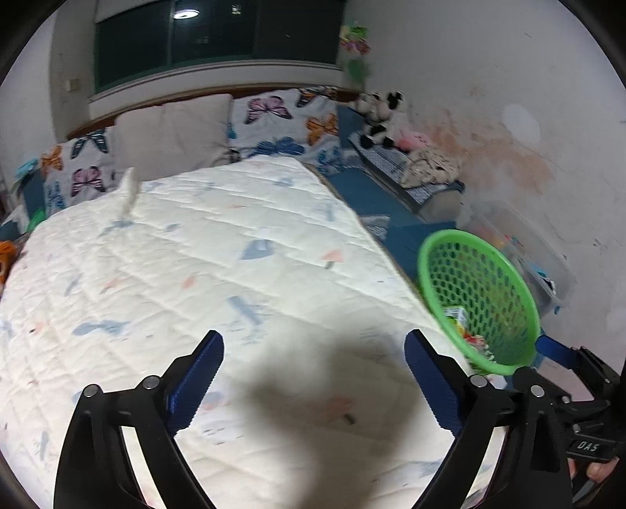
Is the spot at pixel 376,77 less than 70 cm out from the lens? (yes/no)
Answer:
no
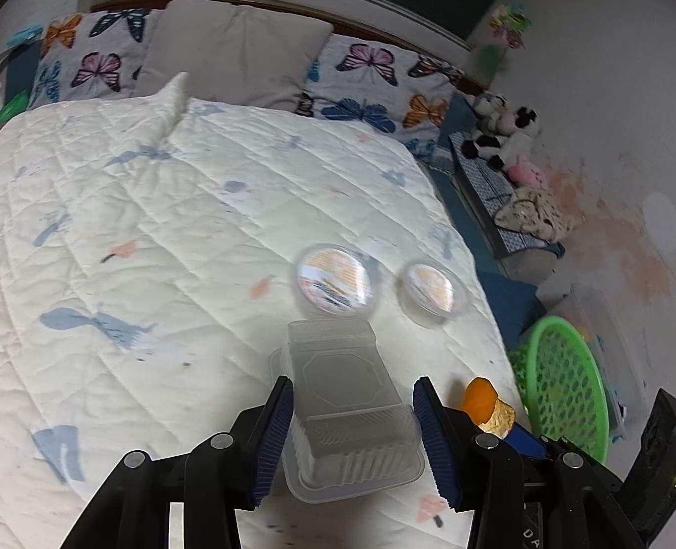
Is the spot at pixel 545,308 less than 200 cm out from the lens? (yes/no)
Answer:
yes
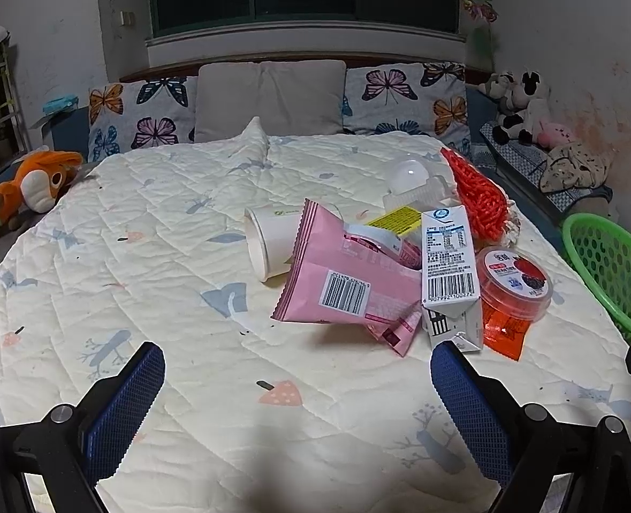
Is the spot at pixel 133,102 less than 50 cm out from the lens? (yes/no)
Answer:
no
